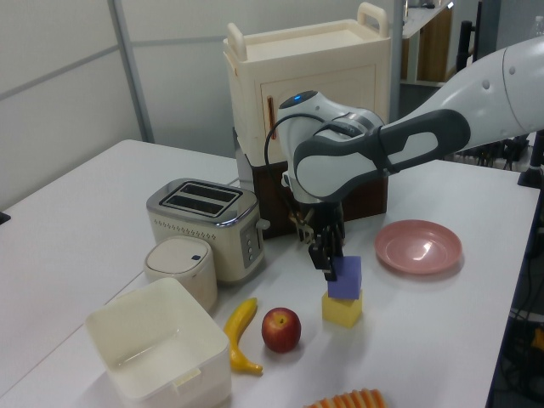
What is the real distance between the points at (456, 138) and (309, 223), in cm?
34.8
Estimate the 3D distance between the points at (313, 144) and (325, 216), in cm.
20.5
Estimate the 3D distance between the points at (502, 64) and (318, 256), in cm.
44.0
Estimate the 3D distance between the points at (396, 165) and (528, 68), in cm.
18.8
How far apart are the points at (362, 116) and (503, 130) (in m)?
0.22
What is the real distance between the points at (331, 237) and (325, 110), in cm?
24.6
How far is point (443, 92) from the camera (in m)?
0.65
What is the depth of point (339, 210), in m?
0.92
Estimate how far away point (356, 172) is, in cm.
70.8
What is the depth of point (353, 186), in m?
0.73
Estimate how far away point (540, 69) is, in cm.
57.8
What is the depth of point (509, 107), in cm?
60.7
